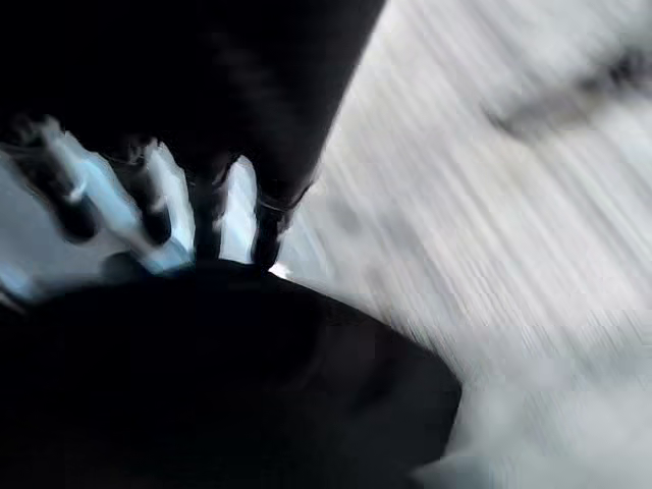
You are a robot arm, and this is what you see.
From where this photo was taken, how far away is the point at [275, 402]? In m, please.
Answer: 0.071m.
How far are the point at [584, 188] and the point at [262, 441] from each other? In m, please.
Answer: Roughly 0.423m in a straight line.
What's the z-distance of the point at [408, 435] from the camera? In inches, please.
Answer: It's roughly 3.5in from the lens.
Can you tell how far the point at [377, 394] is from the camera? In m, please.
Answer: I'd estimate 0.089m.
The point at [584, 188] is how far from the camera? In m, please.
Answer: Approximately 0.339m.
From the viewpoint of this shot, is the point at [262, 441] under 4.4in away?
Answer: yes
